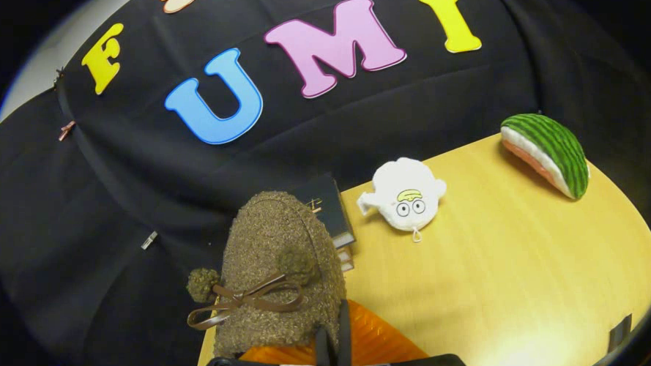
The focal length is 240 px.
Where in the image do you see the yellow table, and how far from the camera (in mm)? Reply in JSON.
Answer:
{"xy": [521, 282], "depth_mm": 275}

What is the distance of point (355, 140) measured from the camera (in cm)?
78.7

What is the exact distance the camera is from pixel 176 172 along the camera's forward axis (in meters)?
0.793

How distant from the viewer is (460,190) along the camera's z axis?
1.740 feet

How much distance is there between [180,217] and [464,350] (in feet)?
3.527

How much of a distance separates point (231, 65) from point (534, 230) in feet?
3.063

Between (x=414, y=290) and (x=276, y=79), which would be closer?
(x=414, y=290)

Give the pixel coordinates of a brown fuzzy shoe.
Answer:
(274, 269)

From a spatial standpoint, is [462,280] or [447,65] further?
[447,65]

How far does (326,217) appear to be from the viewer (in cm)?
49.8

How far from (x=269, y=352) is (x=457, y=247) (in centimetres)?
45.1

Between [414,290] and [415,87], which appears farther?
[415,87]

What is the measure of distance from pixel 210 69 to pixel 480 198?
0.880 meters

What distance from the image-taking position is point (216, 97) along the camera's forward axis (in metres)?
0.686

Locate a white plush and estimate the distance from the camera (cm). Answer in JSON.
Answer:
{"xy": [405, 195], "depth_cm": 47.9}

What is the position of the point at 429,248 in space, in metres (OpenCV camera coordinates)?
(0.216, 0.153, 0.448)

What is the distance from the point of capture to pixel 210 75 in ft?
2.108

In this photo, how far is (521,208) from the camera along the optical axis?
0.391 metres

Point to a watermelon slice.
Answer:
(548,152)

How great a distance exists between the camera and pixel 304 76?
0.669 metres

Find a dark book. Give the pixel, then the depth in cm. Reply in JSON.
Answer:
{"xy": [325, 206], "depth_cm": 53.6}

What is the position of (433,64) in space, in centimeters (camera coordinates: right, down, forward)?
(34.1, -45.8, 63.9)
